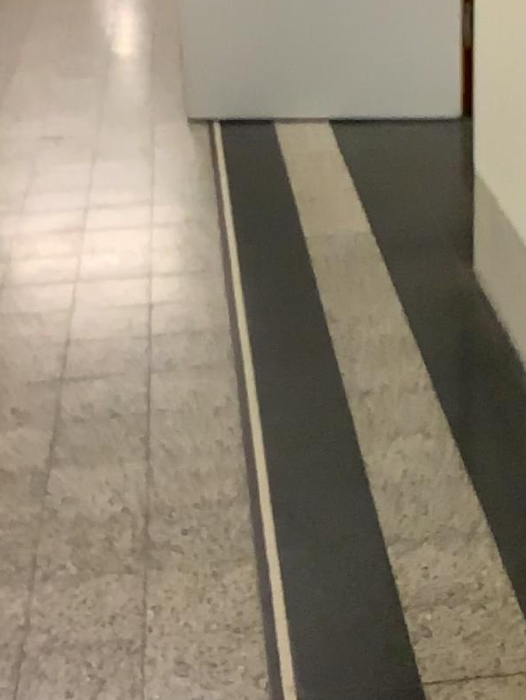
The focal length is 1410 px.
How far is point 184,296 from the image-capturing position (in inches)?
148

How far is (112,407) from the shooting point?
3198mm

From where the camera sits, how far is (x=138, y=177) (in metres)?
4.62

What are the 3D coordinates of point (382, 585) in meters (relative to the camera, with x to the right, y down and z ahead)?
(0.21, 0.42, 2.53)

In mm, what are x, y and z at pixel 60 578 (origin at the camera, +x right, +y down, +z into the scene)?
(-365, 412, 2609)

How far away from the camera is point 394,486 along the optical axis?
9.24 ft

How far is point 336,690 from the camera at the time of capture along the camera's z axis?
7.47 ft

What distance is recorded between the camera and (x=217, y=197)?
4450 millimetres

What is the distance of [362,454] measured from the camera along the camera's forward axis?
2941 millimetres

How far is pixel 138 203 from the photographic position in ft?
14.4

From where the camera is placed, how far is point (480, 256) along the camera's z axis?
3.67m
